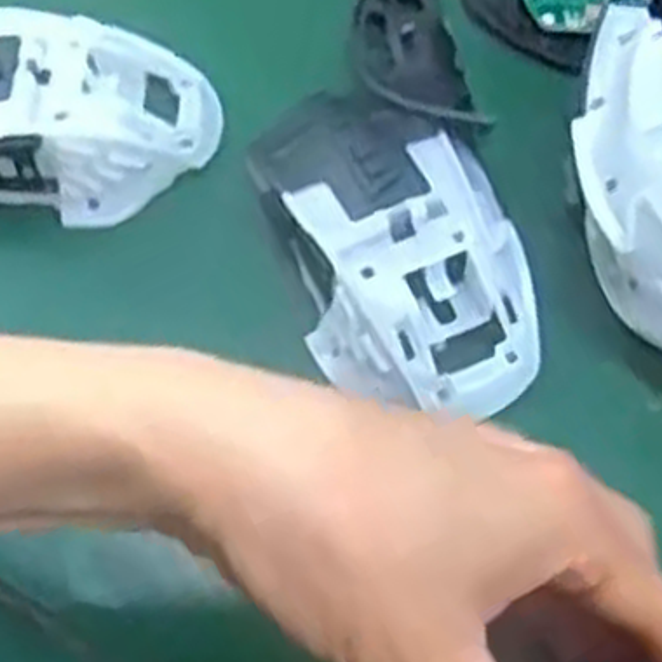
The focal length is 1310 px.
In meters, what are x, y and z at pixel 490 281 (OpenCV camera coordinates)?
(0.046, -0.014, 0.374)

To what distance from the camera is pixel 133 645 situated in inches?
13.87

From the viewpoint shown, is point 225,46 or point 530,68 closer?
point 530,68

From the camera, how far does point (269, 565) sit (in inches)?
10.14

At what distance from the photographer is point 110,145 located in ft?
1.312

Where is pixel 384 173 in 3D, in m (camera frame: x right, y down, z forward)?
(0.015, -0.045, 0.375)

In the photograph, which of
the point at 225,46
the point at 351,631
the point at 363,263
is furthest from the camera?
the point at 225,46

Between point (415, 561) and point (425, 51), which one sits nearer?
point (415, 561)

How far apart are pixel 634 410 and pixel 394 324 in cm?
7.4

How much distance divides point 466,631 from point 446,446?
0.038 metres

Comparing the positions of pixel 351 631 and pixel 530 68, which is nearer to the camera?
pixel 351 631

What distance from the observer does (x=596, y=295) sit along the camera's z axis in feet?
1.275

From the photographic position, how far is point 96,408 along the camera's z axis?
0.258 meters

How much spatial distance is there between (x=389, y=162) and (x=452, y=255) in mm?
32

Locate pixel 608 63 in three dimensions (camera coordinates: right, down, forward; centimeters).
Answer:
(7.8, -7.4, 36.5)

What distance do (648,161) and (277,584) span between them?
15.9 cm

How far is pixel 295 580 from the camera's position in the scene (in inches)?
10.14

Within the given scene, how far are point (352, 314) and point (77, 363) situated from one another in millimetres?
119

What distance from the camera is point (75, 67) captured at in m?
0.409

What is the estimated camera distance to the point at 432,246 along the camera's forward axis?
371 mm

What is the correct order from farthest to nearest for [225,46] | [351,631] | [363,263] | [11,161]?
[225,46]
[11,161]
[363,263]
[351,631]

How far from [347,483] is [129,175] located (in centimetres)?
17.9

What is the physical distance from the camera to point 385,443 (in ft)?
0.876
